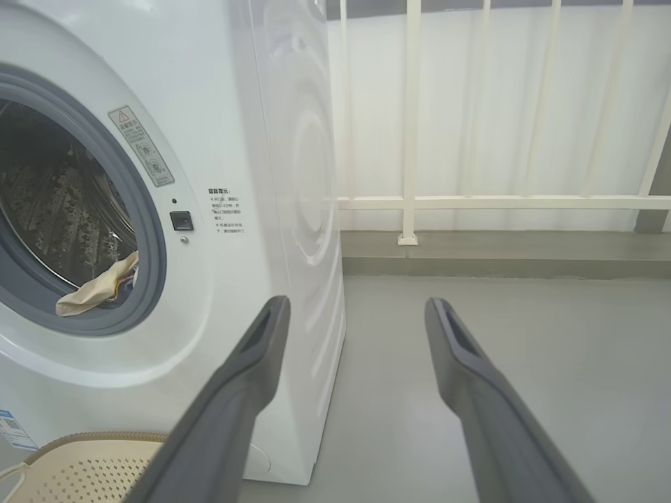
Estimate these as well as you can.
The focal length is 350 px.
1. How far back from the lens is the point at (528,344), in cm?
82.7
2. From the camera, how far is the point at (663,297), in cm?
97.0
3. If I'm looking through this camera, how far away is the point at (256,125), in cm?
33.8
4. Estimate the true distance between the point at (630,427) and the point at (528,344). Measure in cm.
26.9
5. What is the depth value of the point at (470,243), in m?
1.246
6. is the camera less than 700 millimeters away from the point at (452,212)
no
